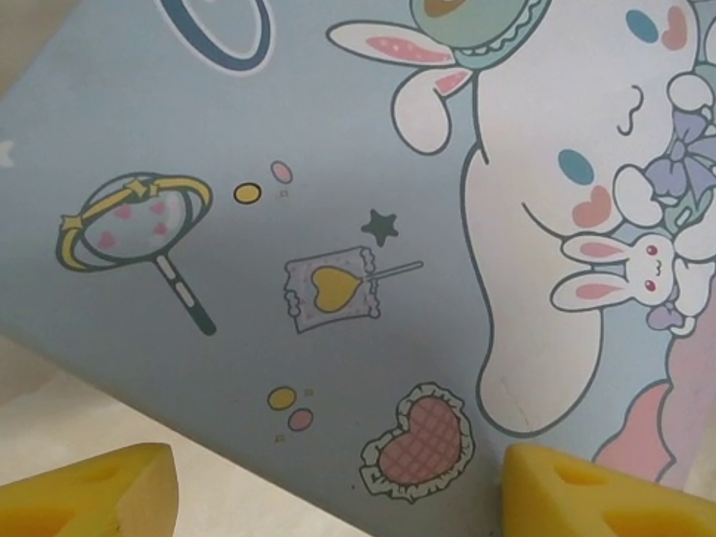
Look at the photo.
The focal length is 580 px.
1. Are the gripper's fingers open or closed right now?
The gripper is open, with its fingers spread wide apart.
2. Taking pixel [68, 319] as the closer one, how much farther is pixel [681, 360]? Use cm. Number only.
3.1
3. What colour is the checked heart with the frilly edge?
Pink with a cream frill
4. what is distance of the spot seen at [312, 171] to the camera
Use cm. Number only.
8.7
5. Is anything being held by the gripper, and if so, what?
Nothing is being held
